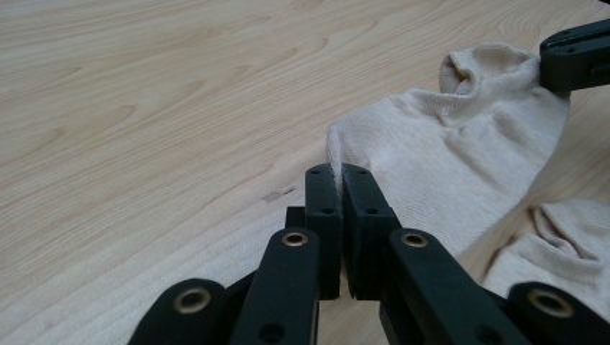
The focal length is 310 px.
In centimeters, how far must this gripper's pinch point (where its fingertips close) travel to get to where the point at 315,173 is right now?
1.5

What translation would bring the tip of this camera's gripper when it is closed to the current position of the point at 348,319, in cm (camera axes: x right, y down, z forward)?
(0.9, 5.7, 2.1)

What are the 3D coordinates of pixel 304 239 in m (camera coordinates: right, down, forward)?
(0.000, 0.015, 0.072)

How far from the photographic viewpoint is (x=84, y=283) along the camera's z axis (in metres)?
0.14

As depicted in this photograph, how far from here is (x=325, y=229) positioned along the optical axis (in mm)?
78

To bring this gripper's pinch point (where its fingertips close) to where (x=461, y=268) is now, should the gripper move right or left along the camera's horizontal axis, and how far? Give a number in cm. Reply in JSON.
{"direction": "right", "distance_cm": 2.0}

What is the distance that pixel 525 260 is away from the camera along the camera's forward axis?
0.15 meters

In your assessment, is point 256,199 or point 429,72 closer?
point 256,199

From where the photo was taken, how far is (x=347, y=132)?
0.12 m

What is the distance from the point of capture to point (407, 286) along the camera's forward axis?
61 mm

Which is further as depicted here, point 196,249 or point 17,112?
point 17,112

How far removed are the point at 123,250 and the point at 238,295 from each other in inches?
4.28

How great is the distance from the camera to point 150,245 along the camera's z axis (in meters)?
0.15

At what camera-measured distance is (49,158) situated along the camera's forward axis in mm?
175

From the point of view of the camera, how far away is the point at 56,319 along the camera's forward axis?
12.6 cm

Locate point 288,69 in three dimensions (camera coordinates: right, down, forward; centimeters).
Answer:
(-1.2, -8.0, 24.3)

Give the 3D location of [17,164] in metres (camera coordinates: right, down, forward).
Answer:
(-0.158, -0.004, 0.171)

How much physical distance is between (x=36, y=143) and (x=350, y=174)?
192 mm

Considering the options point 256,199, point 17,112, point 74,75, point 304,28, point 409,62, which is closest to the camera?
point 256,199

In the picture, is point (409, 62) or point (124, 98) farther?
point (409, 62)

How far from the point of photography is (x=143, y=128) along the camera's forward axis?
19.4 centimetres

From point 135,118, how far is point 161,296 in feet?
0.57

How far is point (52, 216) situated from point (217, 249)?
86 millimetres

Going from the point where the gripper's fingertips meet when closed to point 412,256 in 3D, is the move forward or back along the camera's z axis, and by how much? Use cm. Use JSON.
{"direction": "back", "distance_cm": 4.7}

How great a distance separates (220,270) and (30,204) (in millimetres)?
106

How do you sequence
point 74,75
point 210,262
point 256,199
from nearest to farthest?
point 210,262
point 256,199
point 74,75

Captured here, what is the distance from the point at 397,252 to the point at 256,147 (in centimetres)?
13.7
